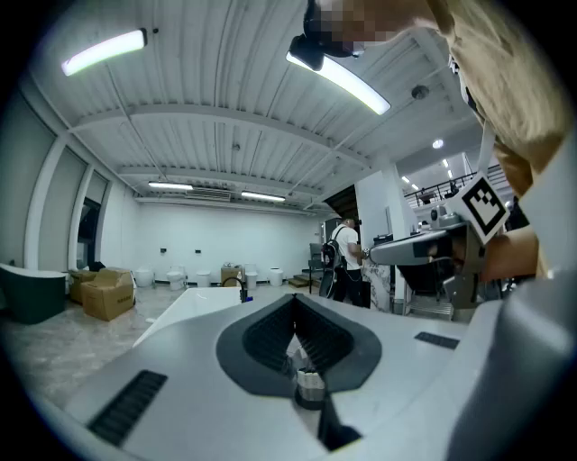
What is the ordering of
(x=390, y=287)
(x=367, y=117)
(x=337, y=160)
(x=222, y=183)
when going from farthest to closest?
(x=222, y=183)
(x=337, y=160)
(x=390, y=287)
(x=367, y=117)

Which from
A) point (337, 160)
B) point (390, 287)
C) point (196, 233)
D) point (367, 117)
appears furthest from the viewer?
point (196, 233)

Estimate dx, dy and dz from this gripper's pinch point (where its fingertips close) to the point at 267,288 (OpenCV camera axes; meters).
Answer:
(-0.738, 1.675, 3.637)

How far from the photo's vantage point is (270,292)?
3.42 m

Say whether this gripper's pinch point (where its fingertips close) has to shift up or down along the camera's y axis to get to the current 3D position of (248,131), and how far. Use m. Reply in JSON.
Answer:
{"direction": "up", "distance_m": 1.577}

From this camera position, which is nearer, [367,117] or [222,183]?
[367,117]

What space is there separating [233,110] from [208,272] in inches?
144.68

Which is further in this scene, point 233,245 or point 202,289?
point 233,245

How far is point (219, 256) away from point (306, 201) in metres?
3.41

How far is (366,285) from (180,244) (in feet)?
15.81

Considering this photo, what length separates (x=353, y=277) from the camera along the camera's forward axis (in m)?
1.81

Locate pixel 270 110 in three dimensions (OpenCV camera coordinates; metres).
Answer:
(-0.283, -1.574, 1.444)

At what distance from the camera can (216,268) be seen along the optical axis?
3.81 m

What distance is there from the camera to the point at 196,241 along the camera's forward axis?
3.67 metres

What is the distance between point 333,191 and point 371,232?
1.44m

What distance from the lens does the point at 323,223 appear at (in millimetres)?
5728

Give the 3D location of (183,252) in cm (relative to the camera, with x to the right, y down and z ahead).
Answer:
(-328.8, 70.1, 344.6)

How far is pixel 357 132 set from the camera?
1.79 meters

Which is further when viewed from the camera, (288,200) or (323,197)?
(288,200)

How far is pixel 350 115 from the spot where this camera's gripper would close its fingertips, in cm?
229.2

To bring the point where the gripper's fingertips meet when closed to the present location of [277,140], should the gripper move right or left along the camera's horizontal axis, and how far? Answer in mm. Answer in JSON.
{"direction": "left", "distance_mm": 263}

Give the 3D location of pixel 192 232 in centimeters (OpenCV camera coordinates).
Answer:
(-306.7, 10.2, 363.9)

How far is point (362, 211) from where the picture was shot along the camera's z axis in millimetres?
2876

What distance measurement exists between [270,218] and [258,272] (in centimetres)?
191.6

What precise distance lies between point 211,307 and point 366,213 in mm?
3435

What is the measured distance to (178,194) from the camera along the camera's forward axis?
10.822ft

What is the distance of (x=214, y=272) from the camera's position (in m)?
3.76
